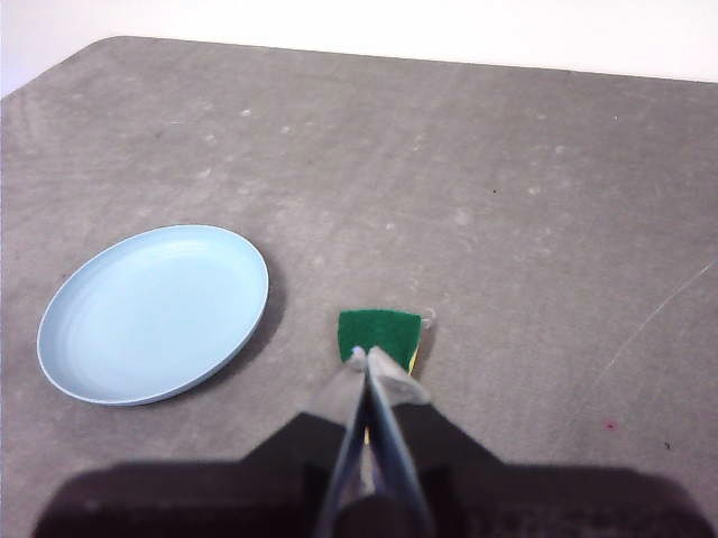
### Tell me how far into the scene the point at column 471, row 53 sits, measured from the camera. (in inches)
29.7 in.

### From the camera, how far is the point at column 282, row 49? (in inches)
33.9 in.

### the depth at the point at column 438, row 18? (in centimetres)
73.4 cm.

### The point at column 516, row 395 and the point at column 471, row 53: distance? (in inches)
21.9 in.

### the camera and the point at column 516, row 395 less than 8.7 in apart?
Nope.

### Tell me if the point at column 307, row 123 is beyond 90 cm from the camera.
Nope.

